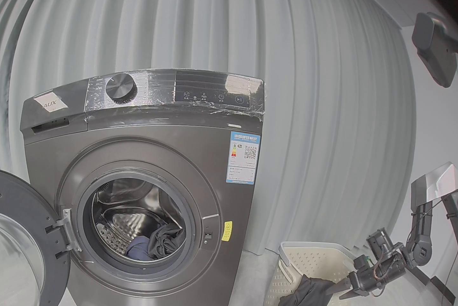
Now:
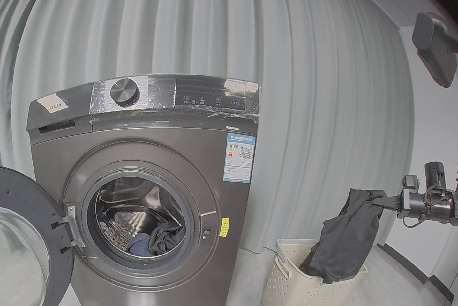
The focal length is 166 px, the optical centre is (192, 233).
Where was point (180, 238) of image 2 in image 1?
[181, 242]
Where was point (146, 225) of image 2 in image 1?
[145, 227]
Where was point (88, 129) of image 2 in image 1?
[83, 127]
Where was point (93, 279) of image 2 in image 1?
[91, 284]
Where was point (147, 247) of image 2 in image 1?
[146, 250]
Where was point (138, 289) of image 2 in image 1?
[137, 294]
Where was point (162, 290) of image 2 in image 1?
[162, 295]
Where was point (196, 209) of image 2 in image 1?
[197, 212]
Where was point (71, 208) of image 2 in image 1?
[67, 211]
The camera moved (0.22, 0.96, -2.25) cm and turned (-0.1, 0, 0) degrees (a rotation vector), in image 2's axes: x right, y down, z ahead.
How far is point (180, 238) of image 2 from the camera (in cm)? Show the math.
Match in image 1: (181, 242)
Lens distortion: small
Without the rotation = (181, 242) rotated by (0.1, 0, 0) degrees = (181, 242)
Disparity in y = 242 - 238 = 4 px, too small to triangulate
Estimated depth ≈ 62.7 cm
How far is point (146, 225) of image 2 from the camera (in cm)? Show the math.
Match in image 1: (145, 227)
Lens distortion: small
Without the rotation = (145, 227) rotated by (0.1, 0, 0) degrees = (145, 227)
Disparity in y = 227 - 225 = 2 px, too small to triangulate
Estimated depth ≈ 78.3 cm
